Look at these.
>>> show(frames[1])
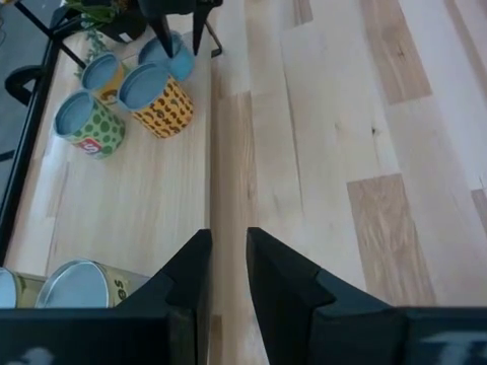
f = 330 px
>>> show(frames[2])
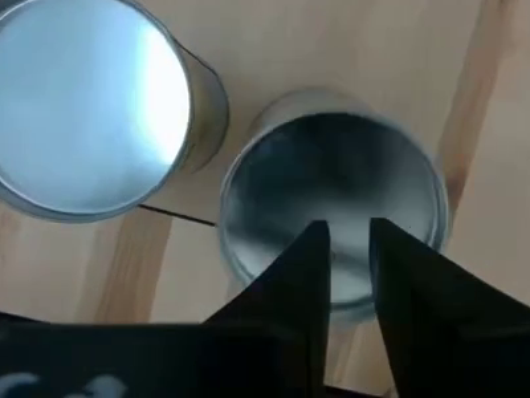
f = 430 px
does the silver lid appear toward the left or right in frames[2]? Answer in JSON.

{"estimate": "left"}

